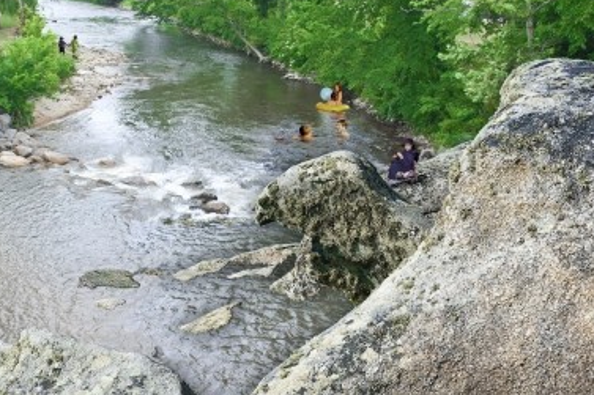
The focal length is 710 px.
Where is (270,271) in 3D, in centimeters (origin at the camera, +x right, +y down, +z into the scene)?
(-73, 201, 1931)

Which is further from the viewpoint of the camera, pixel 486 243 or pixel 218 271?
pixel 218 271

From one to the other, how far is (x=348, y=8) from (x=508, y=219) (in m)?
29.2

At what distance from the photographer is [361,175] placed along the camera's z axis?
16.1 m

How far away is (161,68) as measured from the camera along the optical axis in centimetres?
5164

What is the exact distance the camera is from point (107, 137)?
3357 cm

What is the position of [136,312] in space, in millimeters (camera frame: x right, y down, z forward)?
(-3943, 2825, 17204)

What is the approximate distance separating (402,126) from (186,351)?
23.2 metres

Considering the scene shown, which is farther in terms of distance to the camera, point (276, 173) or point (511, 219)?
point (276, 173)

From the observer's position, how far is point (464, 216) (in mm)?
8367

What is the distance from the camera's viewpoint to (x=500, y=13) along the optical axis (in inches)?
981

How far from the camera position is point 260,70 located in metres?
52.6

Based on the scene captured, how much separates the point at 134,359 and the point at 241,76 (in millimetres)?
42064

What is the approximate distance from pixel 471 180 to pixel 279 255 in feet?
39.5

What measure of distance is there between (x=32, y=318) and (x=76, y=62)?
38.6 meters

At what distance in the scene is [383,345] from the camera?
7.65m

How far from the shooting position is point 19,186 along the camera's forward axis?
26.2 m

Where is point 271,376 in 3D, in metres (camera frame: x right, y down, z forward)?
(-0.29, 2.05, 8.10)

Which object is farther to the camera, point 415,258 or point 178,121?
point 178,121

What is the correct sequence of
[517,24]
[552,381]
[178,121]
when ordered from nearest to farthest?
[552,381], [517,24], [178,121]

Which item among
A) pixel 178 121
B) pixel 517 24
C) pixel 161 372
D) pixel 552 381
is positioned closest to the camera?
pixel 552 381

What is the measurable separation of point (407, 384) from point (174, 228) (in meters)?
16.1

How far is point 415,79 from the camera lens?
34832mm
